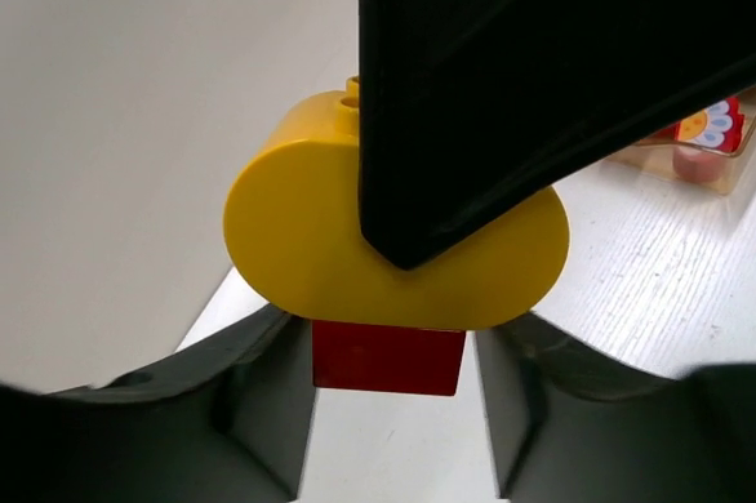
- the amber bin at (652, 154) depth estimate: 37.9 cm
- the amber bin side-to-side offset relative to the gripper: right: 18.4 cm
